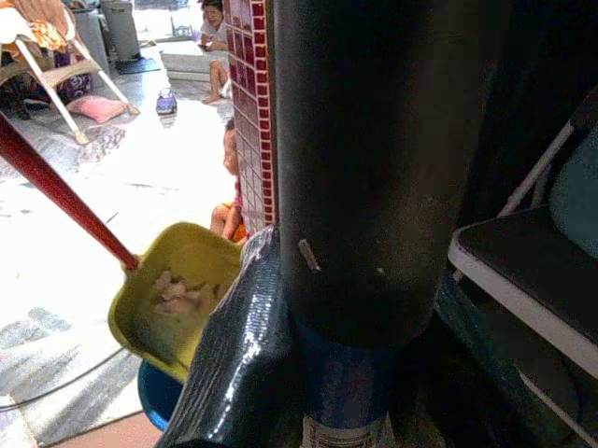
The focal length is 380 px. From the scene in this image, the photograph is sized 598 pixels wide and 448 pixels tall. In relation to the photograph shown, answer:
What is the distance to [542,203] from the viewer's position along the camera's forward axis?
2.855 feet

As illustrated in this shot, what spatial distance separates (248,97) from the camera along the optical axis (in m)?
0.685

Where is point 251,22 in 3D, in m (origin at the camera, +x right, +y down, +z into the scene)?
(-0.068, -0.294, 0.564)

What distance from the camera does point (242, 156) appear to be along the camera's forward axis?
84.7cm

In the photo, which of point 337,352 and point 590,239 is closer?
point 337,352

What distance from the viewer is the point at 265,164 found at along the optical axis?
70.8 centimetres

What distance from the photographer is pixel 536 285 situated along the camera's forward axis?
0.649m

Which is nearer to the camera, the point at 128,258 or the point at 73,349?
the point at 128,258

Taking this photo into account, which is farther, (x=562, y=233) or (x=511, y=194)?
(x=511, y=194)

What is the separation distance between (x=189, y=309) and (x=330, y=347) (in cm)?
74.7

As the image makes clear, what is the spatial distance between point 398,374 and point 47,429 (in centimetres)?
111.3

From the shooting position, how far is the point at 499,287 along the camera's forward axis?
67.9 centimetres

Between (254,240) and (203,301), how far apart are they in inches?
28.74

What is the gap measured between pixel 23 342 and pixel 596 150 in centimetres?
148.5

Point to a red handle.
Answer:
(56,190)

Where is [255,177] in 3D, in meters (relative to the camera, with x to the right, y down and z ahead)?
(-0.087, -0.087, 0.782)

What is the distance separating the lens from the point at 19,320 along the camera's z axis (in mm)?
1138

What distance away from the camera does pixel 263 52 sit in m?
0.577
